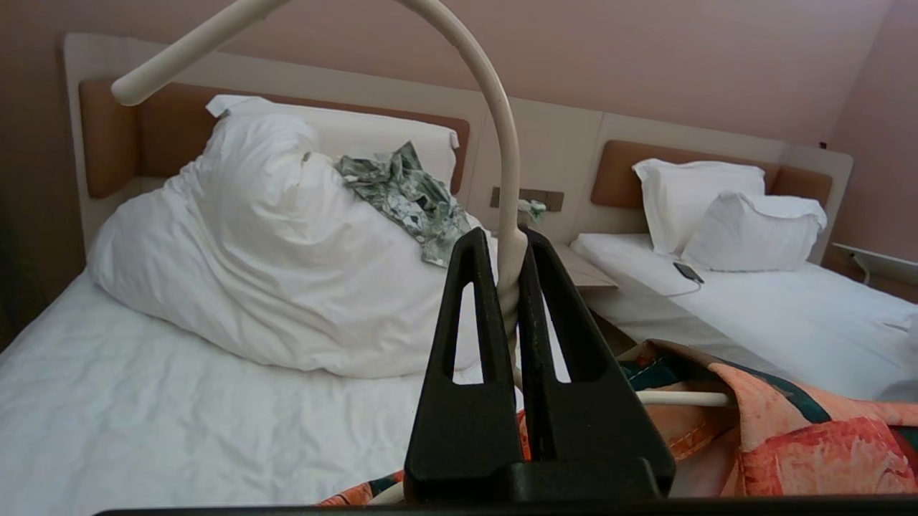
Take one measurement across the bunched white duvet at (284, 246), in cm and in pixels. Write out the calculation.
Physical size ≈ 45.2 cm
Endpoints: (237, 354), (325, 155)
Size in the image = √((325 − 237)² + (354 − 155)²) = 218 px
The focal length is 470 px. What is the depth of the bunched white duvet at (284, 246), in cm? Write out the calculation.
Distance = focal length × physical size / size in the image = 470 × 45.2 / 218 = 97.4 cm
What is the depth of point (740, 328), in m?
1.43
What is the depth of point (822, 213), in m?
2.06
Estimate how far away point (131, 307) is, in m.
0.98
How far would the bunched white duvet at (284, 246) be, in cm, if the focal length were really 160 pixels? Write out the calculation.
Distance = focal length × physical size / size in the image = 160 × 45.2 / 218 = 33.2 cm
